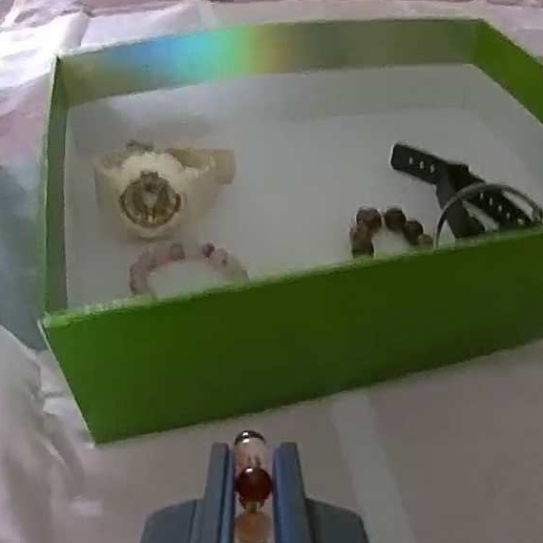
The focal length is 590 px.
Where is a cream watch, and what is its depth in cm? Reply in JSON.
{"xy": [151, 189], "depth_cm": 28.2}
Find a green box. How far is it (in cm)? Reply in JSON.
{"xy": [145, 365], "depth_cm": 19.1}
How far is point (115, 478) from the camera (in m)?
0.211
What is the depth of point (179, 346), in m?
0.188
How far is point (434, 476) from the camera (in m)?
0.212
